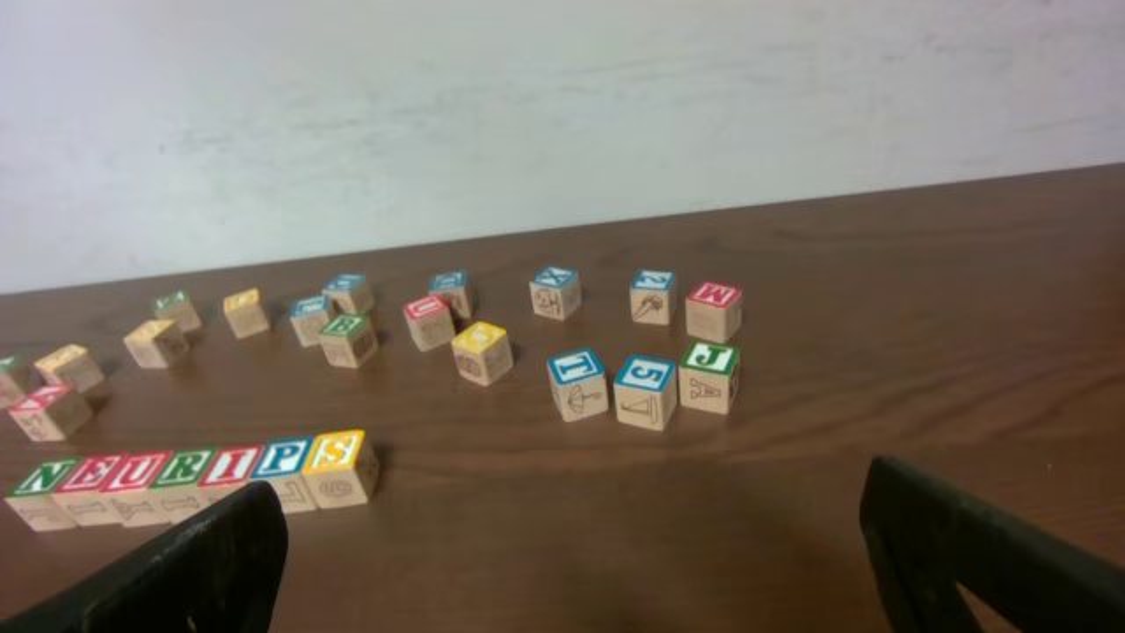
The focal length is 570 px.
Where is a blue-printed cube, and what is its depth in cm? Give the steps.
Location: (645, 378)
Opposite edges: (645, 356), (645, 428)
Size in the image = 428 - 356 = 72 px
True size ~ 4.3 cm
Distance from the camera = focal length * true size / size in the image = 570 * 4.3 / 72 = 34.0 cm
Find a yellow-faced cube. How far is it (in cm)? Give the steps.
Location: (482, 345)
Opposite edges: (467, 329), (499, 377)
Size in the image = sqrt((499 - 467)**2 + (377 - 329)**2) = 58 px
True size ~ 4.1 cm
Distance from the camera = focal length * true size / size in the image = 570 * 4.1 / 58 = 40.3 cm
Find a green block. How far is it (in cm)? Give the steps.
Location: (709, 357)
Opposite edges: (687, 353), (737, 363)
Size in the image = sqrt((737 - 687)**2 + (363 - 353)**2) = 51 px
True size ~ 3.0 cm
Distance from the camera = focal length * true size / size in the image = 570 * 3.0 / 51 = 33.5 cm
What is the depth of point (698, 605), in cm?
24.6
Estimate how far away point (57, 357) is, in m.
0.46
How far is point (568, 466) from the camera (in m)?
0.33
